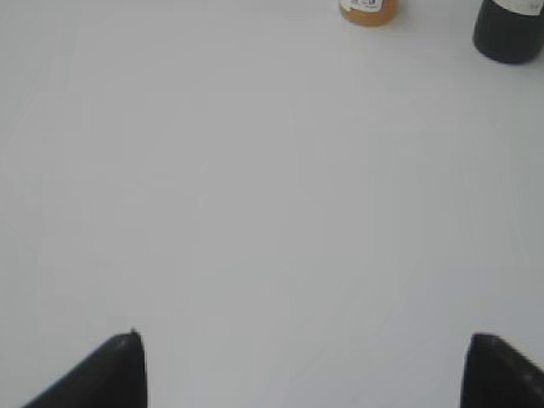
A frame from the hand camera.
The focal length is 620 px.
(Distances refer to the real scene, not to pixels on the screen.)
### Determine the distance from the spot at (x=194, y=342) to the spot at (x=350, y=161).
177 mm

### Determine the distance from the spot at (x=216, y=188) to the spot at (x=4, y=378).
172 mm

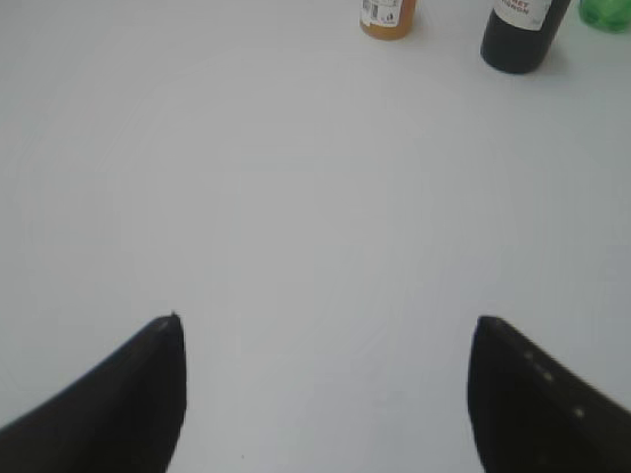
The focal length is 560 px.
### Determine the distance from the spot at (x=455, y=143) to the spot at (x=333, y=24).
196 mm

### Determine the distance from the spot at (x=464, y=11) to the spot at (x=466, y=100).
150 mm

